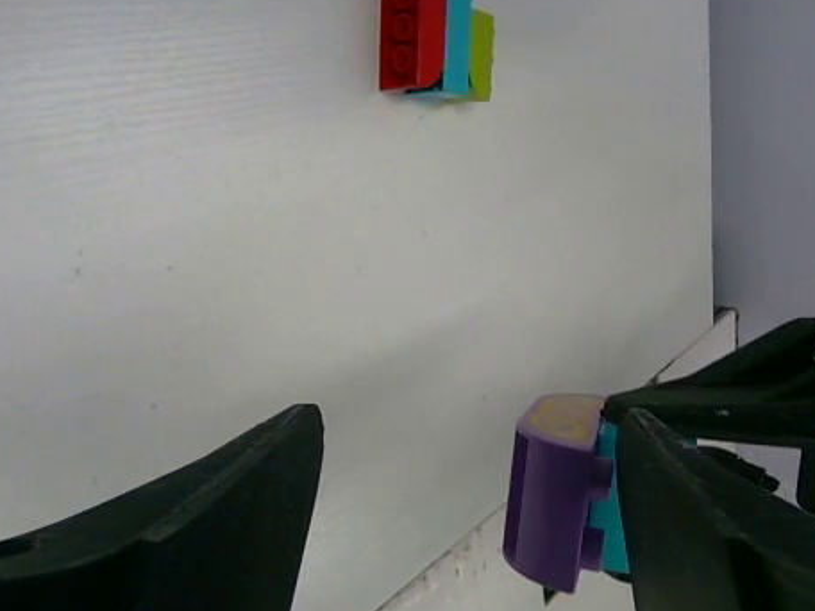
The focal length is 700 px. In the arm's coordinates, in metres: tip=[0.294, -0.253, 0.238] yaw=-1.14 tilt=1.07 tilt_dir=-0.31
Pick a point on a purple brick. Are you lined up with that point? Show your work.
Purple brick: pixel (551, 492)
Spot straight below the gripper: (73, 324)
Error right in the image ~ 0.008 m
Error up in the image ~ -0.014 m
Image right, in the arm's axes = (cos(yaw), sin(yaw)) = (cos(-1.14), sin(-1.14)) = (0.418, -0.909)
Image up, in the arm's axes = (-sin(yaw), cos(yaw)) = (0.909, 0.418)
Move = error right * image right + error up * image up = 0.008 * (0.418, -0.909) + (-0.014) * (0.909, 0.418) = (-0.009, -0.013) m
New position = tip + move = (0.294, -0.253) + (-0.009, -0.013) = (0.285, -0.266) m
Length of the move = sqrt((-0.009)**2 + (-0.013)**2) = 0.016 m
Lined up (within 0.02 m)? 0.016 < 0.02, so yes
